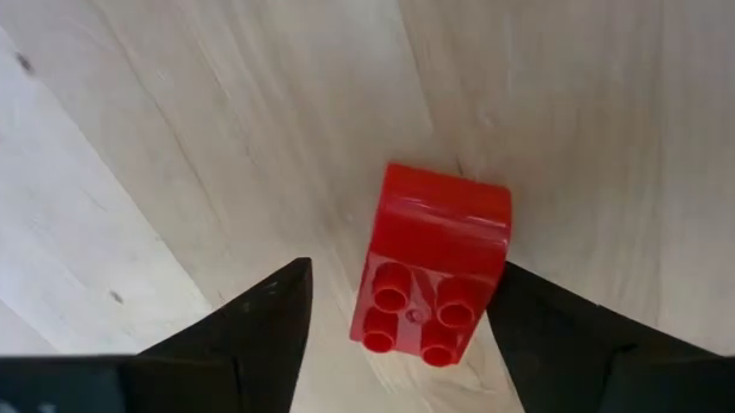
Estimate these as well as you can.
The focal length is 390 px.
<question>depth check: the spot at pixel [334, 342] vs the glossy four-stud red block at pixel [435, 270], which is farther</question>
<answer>the spot at pixel [334, 342]</answer>
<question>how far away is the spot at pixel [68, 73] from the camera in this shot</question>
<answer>approx. 3.9 inches</answer>
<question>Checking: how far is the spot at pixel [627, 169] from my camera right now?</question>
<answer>approx. 3.5 inches</answer>
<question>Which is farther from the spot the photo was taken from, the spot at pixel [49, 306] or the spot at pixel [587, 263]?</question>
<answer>the spot at pixel [49, 306]</answer>
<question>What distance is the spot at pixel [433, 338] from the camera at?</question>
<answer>approx. 3.9 inches</answer>
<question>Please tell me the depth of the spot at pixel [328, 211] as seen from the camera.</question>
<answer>approx. 4.3 inches</answer>
